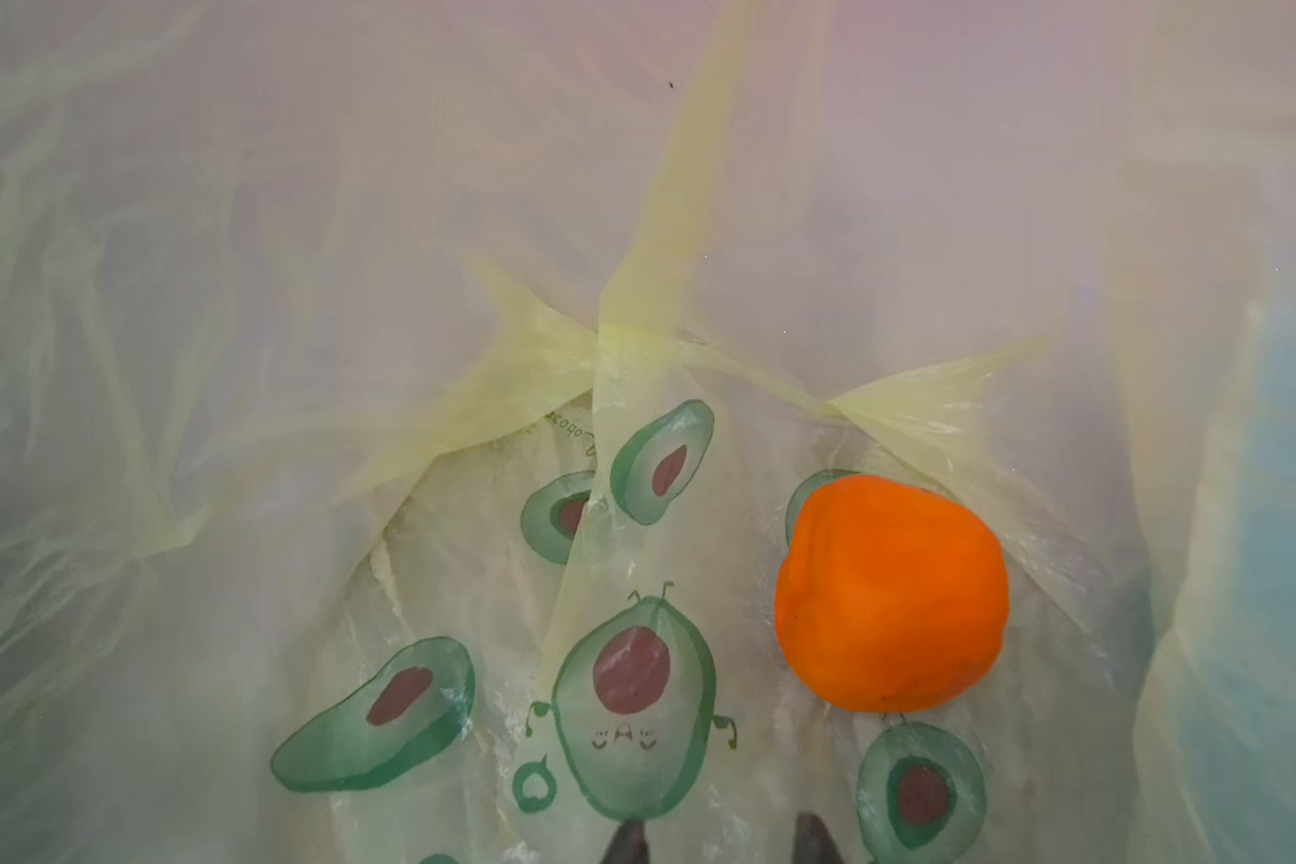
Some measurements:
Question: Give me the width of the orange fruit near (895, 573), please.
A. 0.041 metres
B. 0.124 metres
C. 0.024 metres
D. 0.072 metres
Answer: D

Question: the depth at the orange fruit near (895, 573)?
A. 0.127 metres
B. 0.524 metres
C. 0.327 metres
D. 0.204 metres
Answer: D

